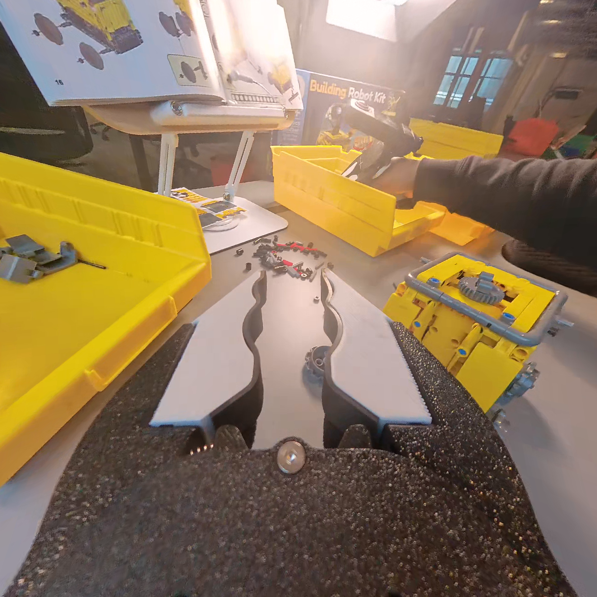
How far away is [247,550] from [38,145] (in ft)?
7.308

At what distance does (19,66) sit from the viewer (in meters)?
1.299

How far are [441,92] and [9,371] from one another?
5512 mm

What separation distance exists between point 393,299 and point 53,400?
0.226 m

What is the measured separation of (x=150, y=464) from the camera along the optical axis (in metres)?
0.054

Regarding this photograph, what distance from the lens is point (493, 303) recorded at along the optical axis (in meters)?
0.176

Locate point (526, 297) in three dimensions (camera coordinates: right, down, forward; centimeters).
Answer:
(16.1, -0.1, 17.7)

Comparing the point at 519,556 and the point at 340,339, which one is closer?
the point at 519,556

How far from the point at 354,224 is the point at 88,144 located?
206.8 cm

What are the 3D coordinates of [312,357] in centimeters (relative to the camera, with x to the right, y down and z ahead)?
(1.3, 5.4, 23.0)

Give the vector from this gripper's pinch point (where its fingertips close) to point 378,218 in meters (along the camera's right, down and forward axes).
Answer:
(0.119, -0.105, 0.220)

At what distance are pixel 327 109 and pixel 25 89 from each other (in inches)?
74.67

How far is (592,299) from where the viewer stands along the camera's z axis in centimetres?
41.2

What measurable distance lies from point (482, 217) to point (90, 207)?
0.499 metres

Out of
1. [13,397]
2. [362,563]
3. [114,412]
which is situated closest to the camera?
[362,563]

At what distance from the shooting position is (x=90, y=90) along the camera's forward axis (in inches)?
7.67

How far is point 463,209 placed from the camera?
1.245ft

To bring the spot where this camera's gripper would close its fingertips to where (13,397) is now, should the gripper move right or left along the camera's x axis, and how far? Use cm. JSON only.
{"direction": "left", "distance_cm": 20.3}

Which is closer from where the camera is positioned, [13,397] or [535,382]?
[13,397]

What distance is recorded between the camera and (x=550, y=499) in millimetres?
180

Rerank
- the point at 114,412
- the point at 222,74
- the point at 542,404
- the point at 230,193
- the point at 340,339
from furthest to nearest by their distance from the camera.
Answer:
the point at 230,193
the point at 222,74
the point at 542,404
the point at 340,339
the point at 114,412

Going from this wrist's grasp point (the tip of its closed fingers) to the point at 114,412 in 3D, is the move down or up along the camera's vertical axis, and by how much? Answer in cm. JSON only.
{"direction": "down", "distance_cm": 4.4}

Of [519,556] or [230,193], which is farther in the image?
[230,193]

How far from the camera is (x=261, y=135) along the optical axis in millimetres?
590

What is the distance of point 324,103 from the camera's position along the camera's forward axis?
563mm

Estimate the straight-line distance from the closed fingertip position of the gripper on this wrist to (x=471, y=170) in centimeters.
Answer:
35.8

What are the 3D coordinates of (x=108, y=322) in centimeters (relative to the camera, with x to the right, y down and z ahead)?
(-18.1, 2.3, 23.9)
